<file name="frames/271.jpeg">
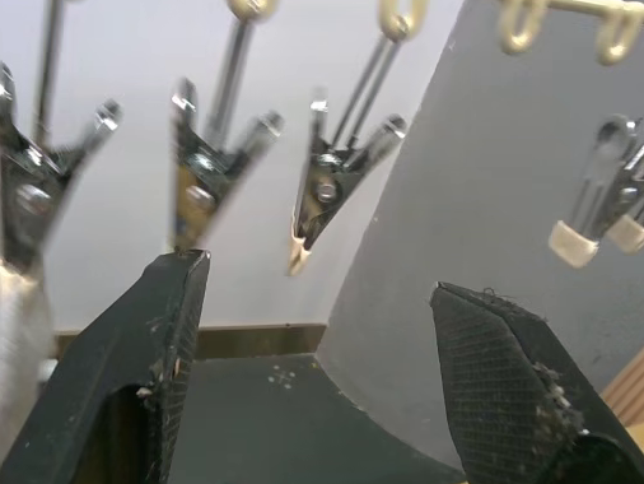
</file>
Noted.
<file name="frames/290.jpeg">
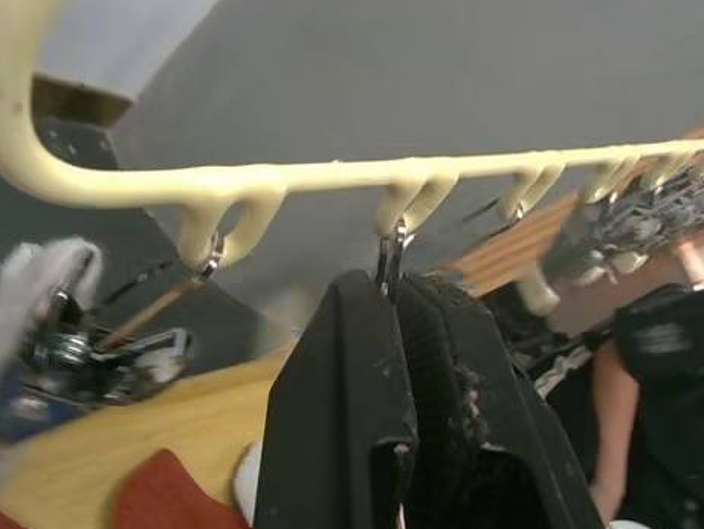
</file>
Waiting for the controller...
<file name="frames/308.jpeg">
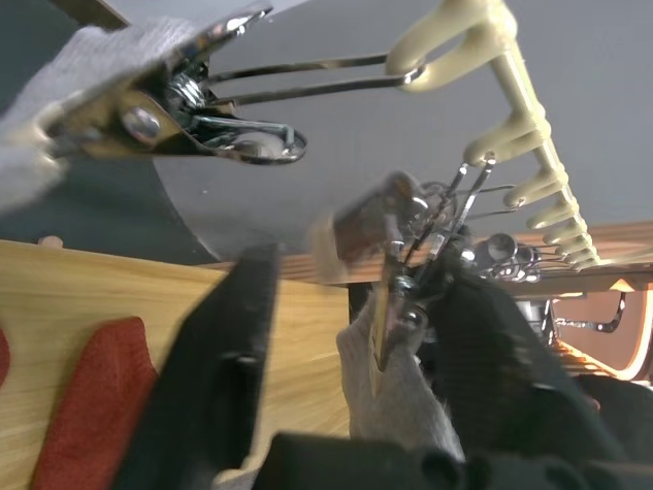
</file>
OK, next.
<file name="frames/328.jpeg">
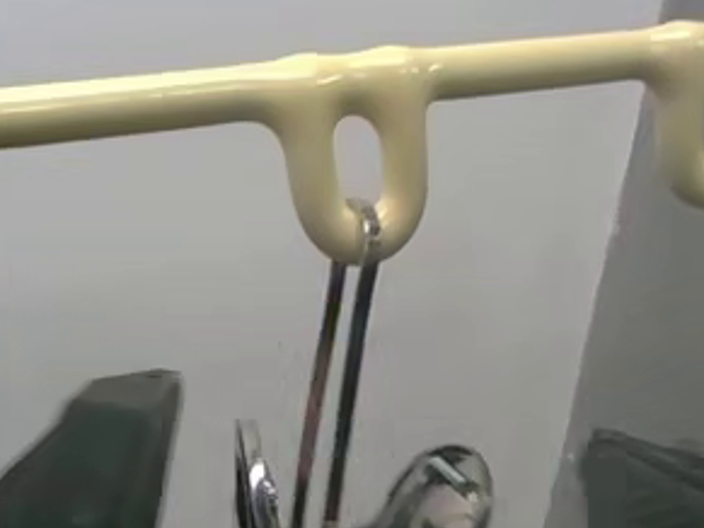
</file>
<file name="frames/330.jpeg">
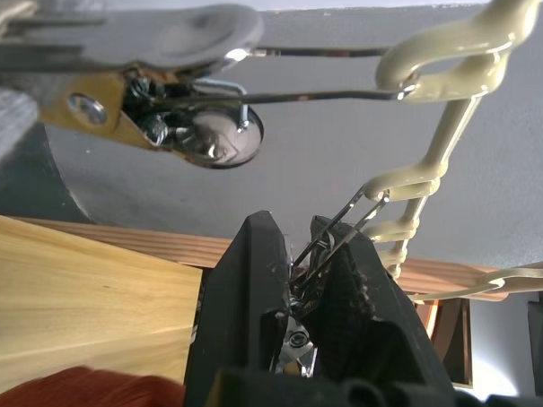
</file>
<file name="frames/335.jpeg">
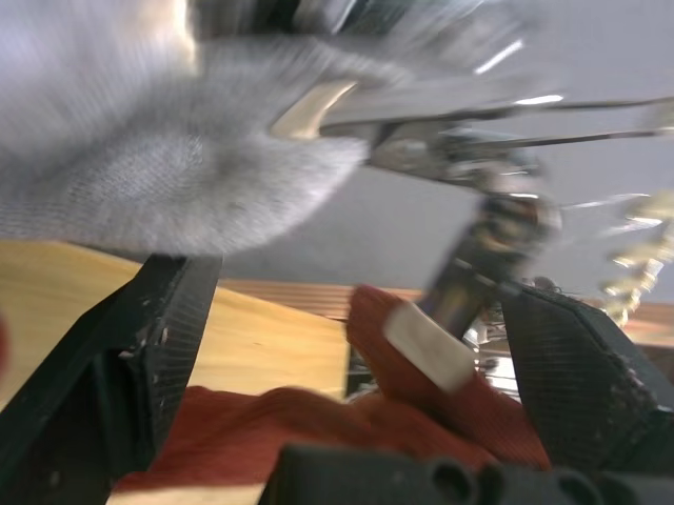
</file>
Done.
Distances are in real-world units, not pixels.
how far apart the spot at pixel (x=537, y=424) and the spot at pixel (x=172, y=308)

3.1 in

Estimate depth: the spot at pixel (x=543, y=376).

3.5 in

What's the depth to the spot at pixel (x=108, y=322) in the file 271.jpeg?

2.6 in

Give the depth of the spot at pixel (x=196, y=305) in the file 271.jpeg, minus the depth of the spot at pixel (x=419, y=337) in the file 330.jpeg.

0.9 in

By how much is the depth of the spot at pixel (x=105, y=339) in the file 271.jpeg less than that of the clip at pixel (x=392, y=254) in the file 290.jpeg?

1.4 in

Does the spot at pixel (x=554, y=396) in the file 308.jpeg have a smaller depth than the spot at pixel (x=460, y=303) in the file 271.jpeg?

yes

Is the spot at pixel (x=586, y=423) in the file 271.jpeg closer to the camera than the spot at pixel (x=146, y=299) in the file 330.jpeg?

yes

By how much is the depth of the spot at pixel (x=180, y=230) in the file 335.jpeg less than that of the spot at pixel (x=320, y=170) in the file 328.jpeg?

2.9 in

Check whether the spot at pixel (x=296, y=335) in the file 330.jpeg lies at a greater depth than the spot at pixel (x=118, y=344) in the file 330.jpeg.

no

